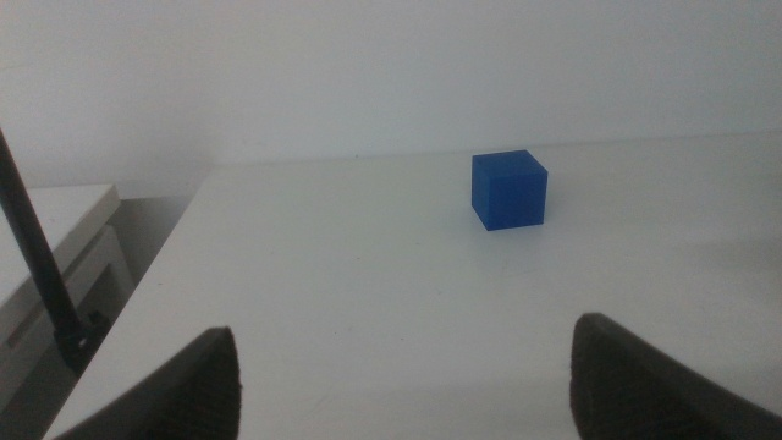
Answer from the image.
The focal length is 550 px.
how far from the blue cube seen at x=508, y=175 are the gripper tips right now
roughly 14.1 inches
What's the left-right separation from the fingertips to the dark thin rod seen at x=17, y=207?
left by 11.3 inches
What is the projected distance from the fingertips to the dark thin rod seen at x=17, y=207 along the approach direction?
roughly 11.8 inches
